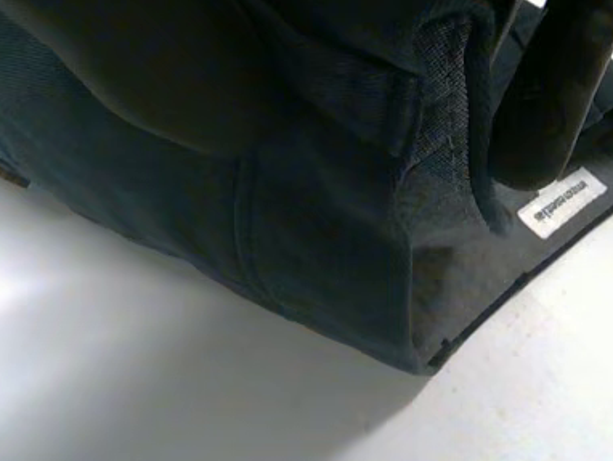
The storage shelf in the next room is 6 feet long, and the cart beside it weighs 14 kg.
Estimate the distance that separates the surface at x=101, y=248 and the white label located at x=562, y=206.
21.6 cm

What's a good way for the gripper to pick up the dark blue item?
Gently pinch a fold

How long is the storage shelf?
The storage shelf is 6 feet long.

Of the two, the white label located at x=562, y=206 and the surface at x=435, y=323, which is closest to the camera?
the surface at x=435, y=323

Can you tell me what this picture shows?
A dark blue fabric item with a small white label on its inside rests on a white surface, with dark gripper fingers reaching in from the top.

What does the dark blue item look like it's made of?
It looks like it's made of woven cloth.

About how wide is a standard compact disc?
A standard compact disc is 12 centimetres across.

